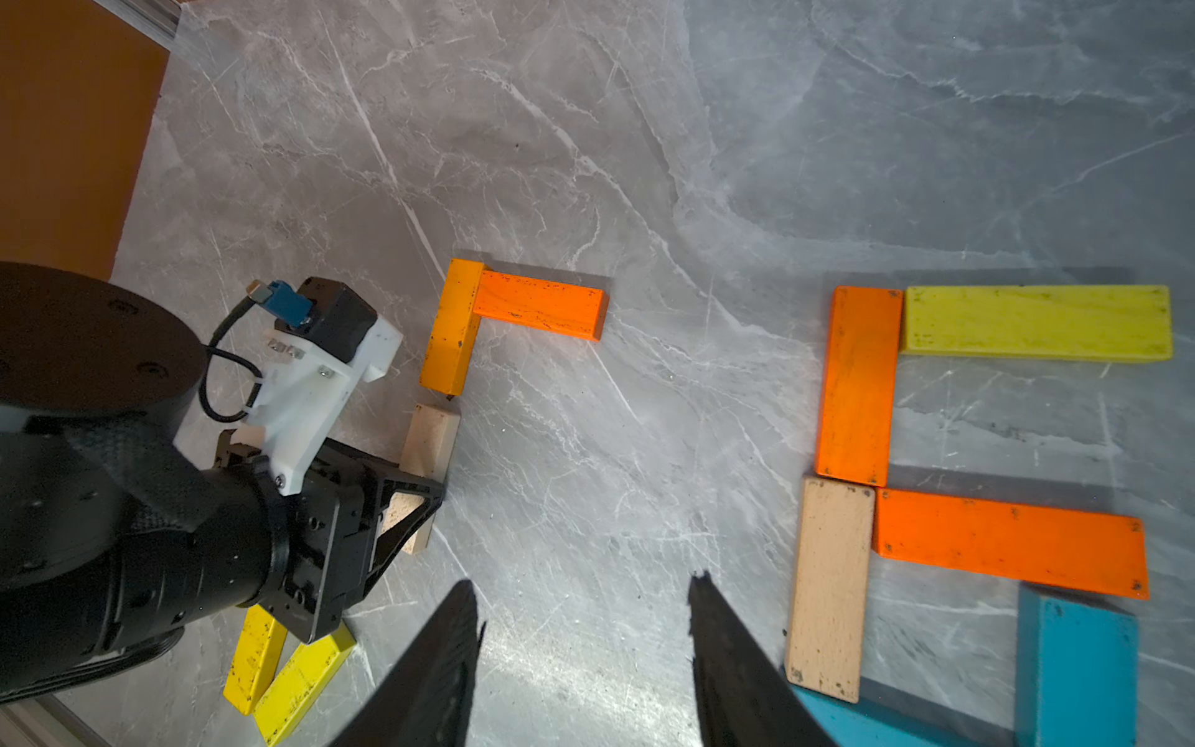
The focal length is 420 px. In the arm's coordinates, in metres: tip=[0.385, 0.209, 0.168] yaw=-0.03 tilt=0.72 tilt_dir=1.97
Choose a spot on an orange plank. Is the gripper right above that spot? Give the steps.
Orange plank: at (1064, 548)
Where the gripper would land: (679, 510)
Gap right in the image ~ 0.158 m
Gap up in the image ~ -0.004 m
Image right, in the arm's axes = (cos(yaw), sin(yaw)) = (cos(-0.03), sin(-0.03)) = (1.000, -0.030)
Image up, in the arm's axes = (-sin(yaw), cos(yaw)) = (0.030, 1.000)
Move = gap right * image right + gap up * image up = 0.158 * (1.000, -0.030) + (-0.004) * (0.030, 1.000) = (0.158, -0.009) m
Target = tip + move = (0.385, 0.209) + (0.158, -0.009) = (0.543, 0.200) m
Distance to move = sqrt(0.158**2 + (-0.009)**2) = 0.158 m
Lined up (within 0.02 m)? 0.158 >= 0.02, so no
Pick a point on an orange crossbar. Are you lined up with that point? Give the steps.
Orange crossbar: at (541, 304)
Where the gripper would land: (679, 510)
Gap right in the image ~ -0.083 m
Gap up in the image ~ 0.118 m
Image right, in the arm's axes = (cos(yaw), sin(yaw)) = (cos(-0.03), sin(-0.03)) = (1.000, -0.030)
Image up, in the arm's axes = (-sin(yaw), cos(yaw)) = (0.030, 1.000)
Move = gap right * image right + gap up * image up = -0.083 * (1.000, -0.030) + 0.118 * (0.030, 1.000) = (-0.079, 0.120) m
Target = tip + move = (0.385, 0.209) + (-0.079, 0.120) = (0.306, 0.329) m
Distance to move = sqrt((-0.079)**2 + 0.120**2) = 0.144 m
Lined up (within 0.02 m)? 0.144 >= 0.02, so no
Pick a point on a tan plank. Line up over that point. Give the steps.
Tan plank: at (823, 660)
Where the gripper would land: (679, 510)
Gap right in the image ~ 0.066 m
Gap up in the image ~ -0.057 m
Image right, in the arm's axes = (cos(yaw), sin(yaw)) = (cos(-0.03), sin(-0.03)) = (1.000, -0.030)
Image up, in the arm's axes = (-sin(yaw), cos(yaw)) = (0.030, 1.000)
Move = gap right * image right + gap up * image up = 0.066 * (1.000, -0.030) + (-0.057) * (0.030, 1.000) = (0.064, -0.059) m
Target = tip + move = (0.385, 0.209) + (0.064, -0.059) = (0.449, 0.150) m
Distance to move = sqrt(0.064**2 + (-0.059)**2) = 0.087 m
Lined up before the move (within 0.02 m)? 0.087 >= 0.02, so no
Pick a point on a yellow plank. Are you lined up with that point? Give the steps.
Yellow plank: at (1068, 322)
Where the gripper would land: (679, 510)
Gap right in the image ~ 0.173 m
Gap up in the image ~ 0.084 m
Image right, in the arm's axes = (cos(yaw), sin(yaw)) = (cos(-0.03), sin(-0.03)) = (1.000, -0.030)
Image up, in the arm's axes = (-sin(yaw), cos(yaw)) = (0.030, 1.000)
Move = gap right * image right + gap up * image up = 0.173 * (1.000, -0.030) + 0.084 * (0.030, 1.000) = (0.176, 0.079) m
Target = tip + move = (0.385, 0.209) + (0.176, 0.079) = (0.561, 0.288) m
Distance to move = sqrt(0.176**2 + 0.079**2) = 0.193 m
Lined up (within 0.02 m)? 0.193 >= 0.02, so no
